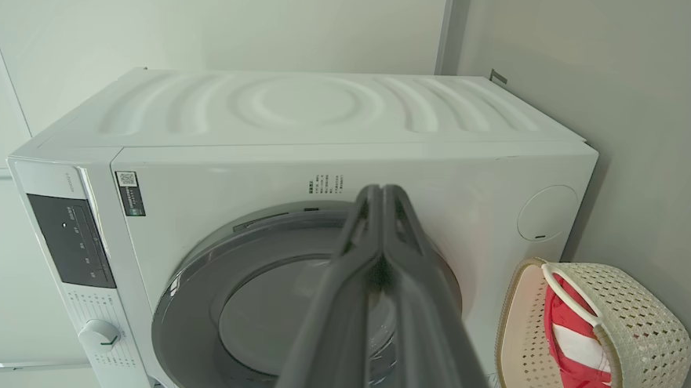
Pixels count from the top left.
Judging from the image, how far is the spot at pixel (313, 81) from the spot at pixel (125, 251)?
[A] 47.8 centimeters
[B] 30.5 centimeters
A
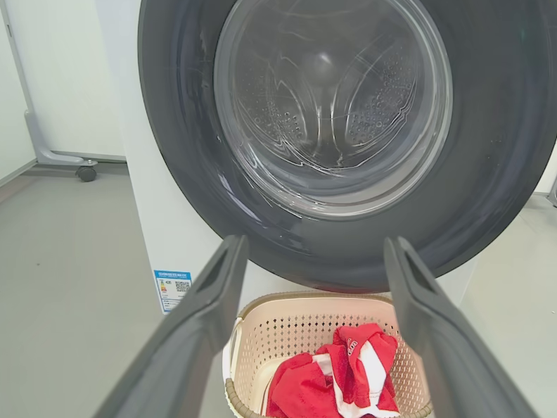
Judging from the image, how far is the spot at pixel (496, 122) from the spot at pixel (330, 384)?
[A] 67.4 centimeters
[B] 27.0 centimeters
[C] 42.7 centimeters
C
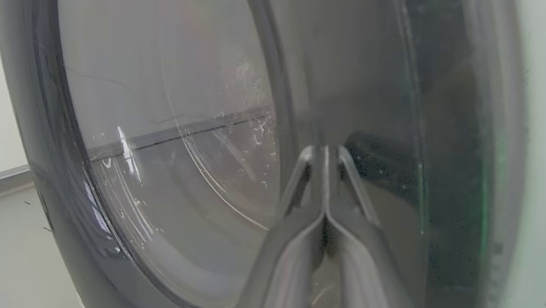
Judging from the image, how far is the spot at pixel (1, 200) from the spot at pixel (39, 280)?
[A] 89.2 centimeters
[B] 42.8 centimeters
B
